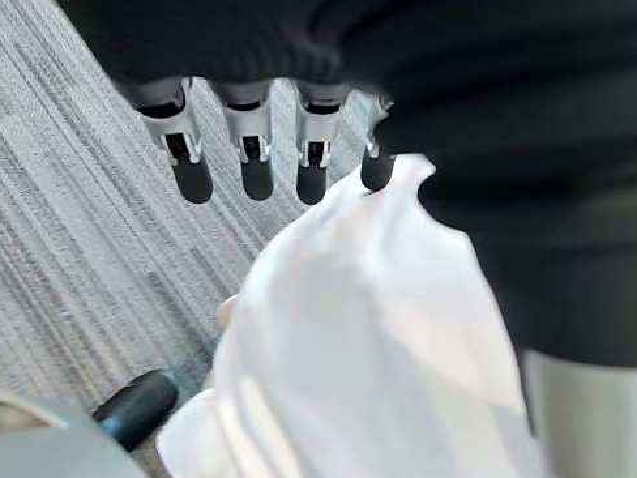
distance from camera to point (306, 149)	17.1 centimetres
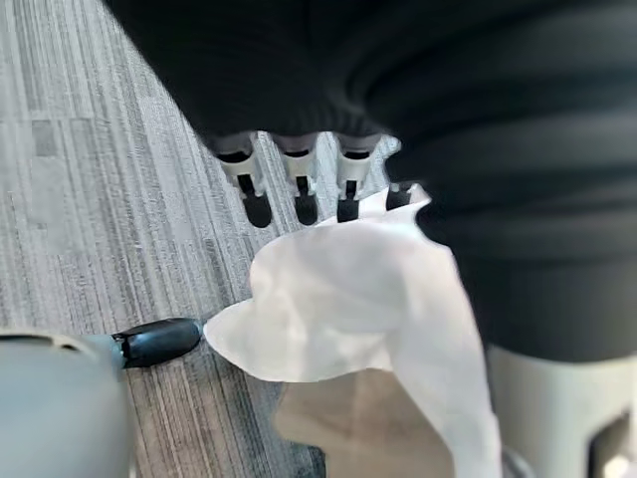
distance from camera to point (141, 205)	51.8 centimetres
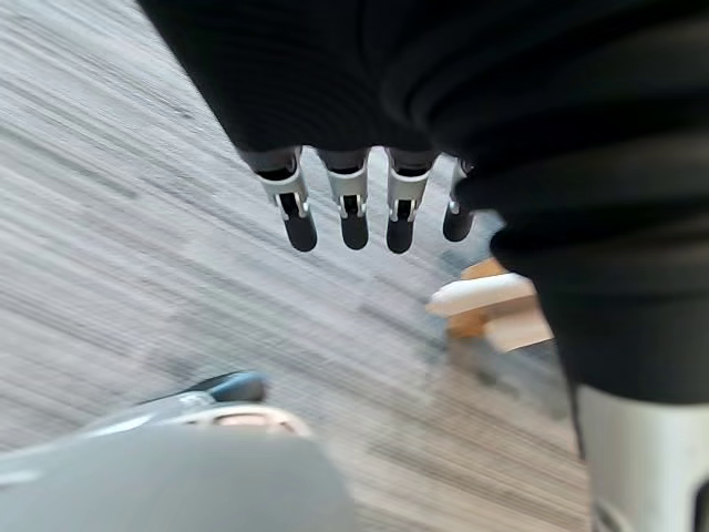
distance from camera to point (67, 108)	50.5 centimetres
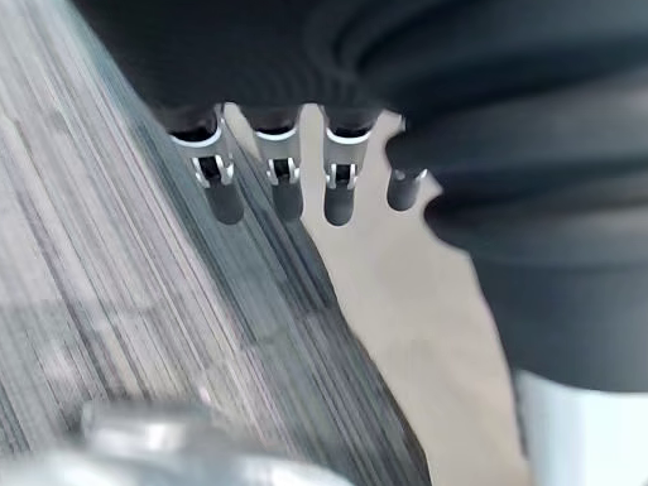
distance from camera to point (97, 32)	7.1 centimetres
